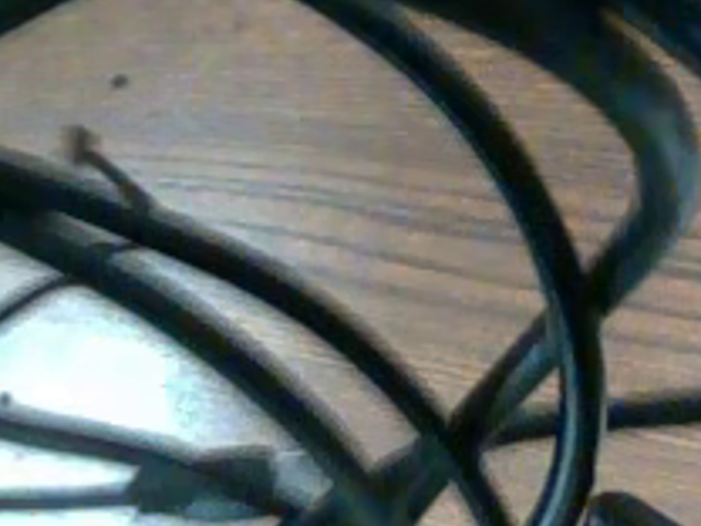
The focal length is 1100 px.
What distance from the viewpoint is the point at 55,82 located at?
14.05 inches

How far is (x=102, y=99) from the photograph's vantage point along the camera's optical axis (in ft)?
1.149

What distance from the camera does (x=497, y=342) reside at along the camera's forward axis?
311 millimetres

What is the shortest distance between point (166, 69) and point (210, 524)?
0.498 ft

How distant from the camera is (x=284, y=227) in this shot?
33.1 centimetres

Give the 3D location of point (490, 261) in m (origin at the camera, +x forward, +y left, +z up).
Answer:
(0.306, -0.036, 0.001)

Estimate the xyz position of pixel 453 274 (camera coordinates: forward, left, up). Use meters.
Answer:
(0.312, -0.027, -0.003)

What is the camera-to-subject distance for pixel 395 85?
12.00 inches

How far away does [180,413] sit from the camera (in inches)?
14.45

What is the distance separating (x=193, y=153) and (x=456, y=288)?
0.092m

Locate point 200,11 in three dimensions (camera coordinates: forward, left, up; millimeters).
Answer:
(326, 46, 76)

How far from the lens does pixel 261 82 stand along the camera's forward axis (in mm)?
322

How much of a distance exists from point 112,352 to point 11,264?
51mm

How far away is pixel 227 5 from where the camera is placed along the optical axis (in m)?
0.321

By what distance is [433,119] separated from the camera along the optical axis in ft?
0.992
